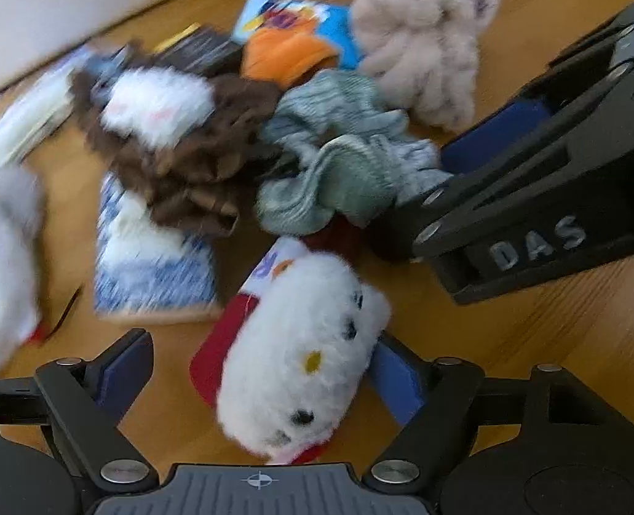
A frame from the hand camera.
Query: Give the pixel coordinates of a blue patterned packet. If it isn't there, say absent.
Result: x=157, y=269
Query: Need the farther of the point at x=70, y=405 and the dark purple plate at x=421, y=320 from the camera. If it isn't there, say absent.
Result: absent
